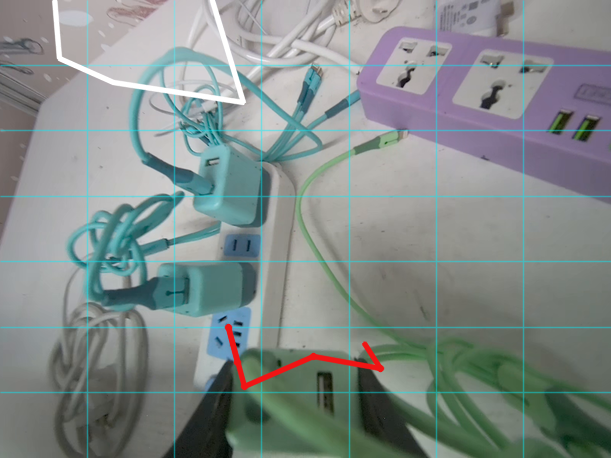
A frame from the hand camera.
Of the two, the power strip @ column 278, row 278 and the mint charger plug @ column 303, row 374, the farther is the power strip.
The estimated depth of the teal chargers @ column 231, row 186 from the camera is 0.155m.
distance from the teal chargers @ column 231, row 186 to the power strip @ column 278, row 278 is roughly 0.071m
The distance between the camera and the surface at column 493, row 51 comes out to 0.145m.
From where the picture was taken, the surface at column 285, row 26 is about 0.269m away.
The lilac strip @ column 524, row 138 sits 0.130m from the camera.
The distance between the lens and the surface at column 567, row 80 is 0.128m.
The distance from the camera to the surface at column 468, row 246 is 0.155m.
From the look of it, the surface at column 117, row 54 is 0.445m from the camera.
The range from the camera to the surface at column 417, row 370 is 0.152m.
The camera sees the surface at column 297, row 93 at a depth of 0.240m.
